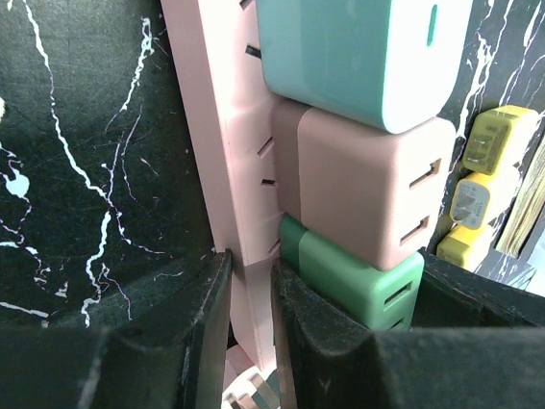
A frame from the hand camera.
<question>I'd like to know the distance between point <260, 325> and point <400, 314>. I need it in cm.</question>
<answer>6 centimetres or so.</answer>
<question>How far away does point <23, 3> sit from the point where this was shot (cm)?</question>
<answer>It's 9 centimetres away.</answer>
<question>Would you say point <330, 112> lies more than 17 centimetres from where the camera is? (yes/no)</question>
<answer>No.</answer>
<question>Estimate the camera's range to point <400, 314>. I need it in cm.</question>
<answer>That's 13 centimetres.</answer>
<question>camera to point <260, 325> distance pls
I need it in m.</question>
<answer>It's roughly 0.16 metres from the lens.</answer>
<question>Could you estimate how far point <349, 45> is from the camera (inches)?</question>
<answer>Its depth is about 3 inches.</answer>
